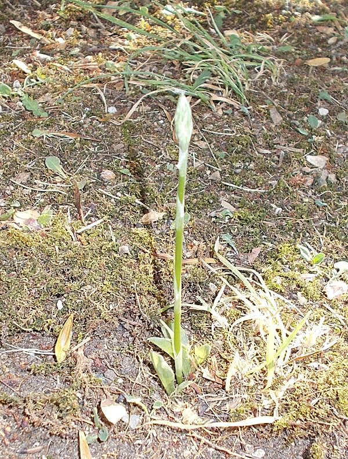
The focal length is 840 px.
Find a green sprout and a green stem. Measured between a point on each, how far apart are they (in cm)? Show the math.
Green sprout: at (174, 328), depth ≈ 32.9 cm
Green stem: at (179, 270), depth ≈ 31.9 cm
Offset in the image plane ≈ 2.3 cm
Depth offset = 32.9 - 31.9 = 1.0 cm
Straight-line distance = √(offset in the image plane² + depth offset²) = √(2.3² + 1.0²) = 2.5 cm
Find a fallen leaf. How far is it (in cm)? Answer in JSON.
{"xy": [64, 340], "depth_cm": 36.1}
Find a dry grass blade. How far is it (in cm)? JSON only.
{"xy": [263, 320], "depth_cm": 36.5}
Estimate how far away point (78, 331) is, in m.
0.367
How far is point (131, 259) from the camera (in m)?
0.395
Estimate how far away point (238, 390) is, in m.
0.352
